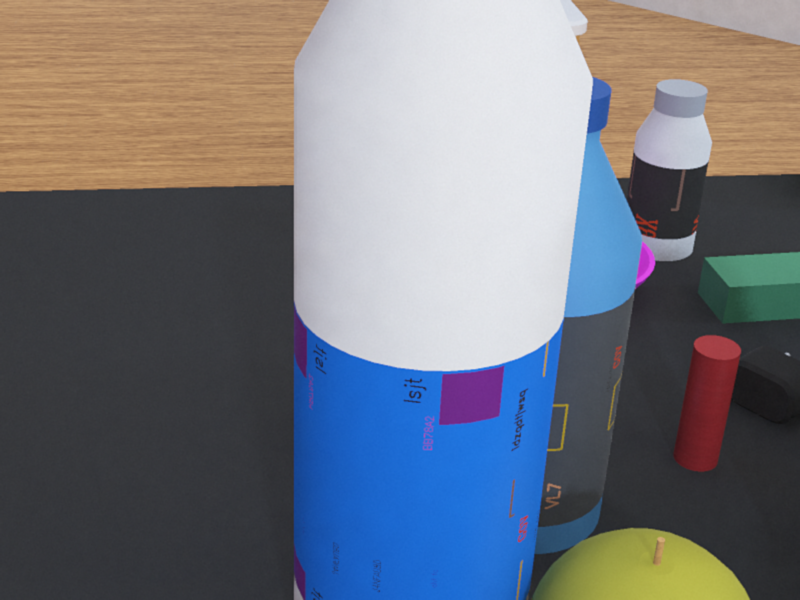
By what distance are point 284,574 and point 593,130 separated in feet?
0.721

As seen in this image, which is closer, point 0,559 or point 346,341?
point 346,341

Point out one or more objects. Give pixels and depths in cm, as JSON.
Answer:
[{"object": "cylinder", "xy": [706, 402], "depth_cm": 56.6}]

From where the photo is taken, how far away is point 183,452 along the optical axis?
58.1 centimetres

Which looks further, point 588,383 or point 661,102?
point 661,102

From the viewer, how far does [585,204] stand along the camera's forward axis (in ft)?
1.517

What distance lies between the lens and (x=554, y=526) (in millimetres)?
524

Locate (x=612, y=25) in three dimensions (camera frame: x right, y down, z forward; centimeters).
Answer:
(64.6, -83.5, 376.9)

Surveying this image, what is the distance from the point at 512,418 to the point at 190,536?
202 mm

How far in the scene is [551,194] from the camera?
1.157ft

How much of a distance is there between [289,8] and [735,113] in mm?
1408

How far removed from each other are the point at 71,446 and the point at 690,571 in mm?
303

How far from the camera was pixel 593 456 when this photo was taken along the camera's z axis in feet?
1.689

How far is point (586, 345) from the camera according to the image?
0.480m

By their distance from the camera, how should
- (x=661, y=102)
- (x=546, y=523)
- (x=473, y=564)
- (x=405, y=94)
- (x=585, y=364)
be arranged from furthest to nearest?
(x=661, y=102)
(x=546, y=523)
(x=585, y=364)
(x=473, y=564)
(x=405, y=94)

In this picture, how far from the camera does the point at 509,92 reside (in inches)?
13.04

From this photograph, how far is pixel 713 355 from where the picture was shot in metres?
0.557

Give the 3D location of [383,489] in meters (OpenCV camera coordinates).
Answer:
(-0.005, 0.060, 0.391)
